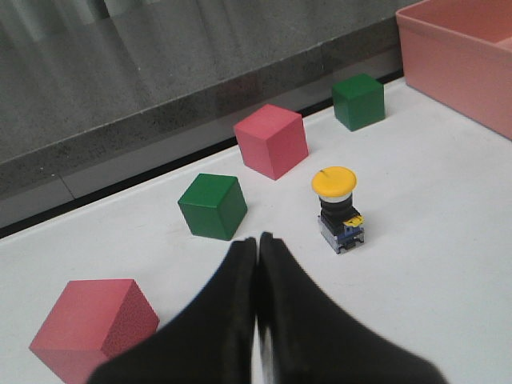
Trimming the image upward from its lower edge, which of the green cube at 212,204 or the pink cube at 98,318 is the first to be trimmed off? The pink cube
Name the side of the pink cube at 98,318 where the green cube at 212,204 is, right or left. Right
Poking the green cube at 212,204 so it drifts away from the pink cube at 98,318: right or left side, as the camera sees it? Left
